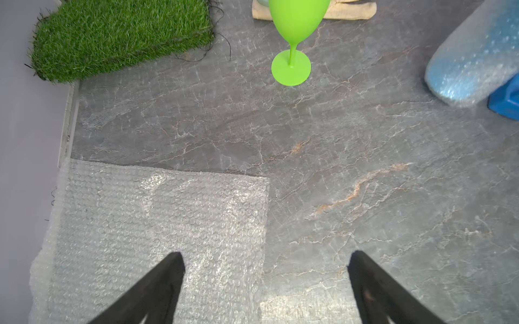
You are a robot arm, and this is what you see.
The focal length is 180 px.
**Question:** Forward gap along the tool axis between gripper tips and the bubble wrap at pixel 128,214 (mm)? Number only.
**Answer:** 172

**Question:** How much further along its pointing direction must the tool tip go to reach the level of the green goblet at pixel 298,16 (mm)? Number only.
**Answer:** 203

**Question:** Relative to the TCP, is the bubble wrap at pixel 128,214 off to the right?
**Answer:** No.

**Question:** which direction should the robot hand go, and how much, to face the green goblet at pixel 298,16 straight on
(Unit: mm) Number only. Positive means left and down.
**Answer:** [-44, -133]

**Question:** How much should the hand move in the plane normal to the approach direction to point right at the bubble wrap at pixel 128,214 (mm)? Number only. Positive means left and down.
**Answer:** [223, 127]

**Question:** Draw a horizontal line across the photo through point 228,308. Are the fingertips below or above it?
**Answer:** Above.

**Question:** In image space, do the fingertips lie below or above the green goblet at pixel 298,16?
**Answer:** Below.

